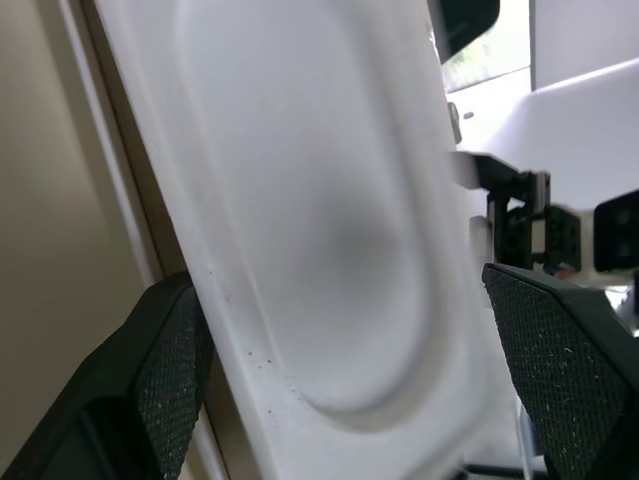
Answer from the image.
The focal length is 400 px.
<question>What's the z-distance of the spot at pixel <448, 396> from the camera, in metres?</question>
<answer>0.143 metres</answer>
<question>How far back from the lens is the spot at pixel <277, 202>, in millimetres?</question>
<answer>111 millimetres</answer>
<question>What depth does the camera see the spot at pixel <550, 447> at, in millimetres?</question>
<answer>72 millimetres</answer>
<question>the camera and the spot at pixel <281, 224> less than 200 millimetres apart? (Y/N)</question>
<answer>Y</answer>
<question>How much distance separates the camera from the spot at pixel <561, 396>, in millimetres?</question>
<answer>69 millimetres</answer>
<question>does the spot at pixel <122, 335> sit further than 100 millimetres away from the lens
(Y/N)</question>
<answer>N</answer>
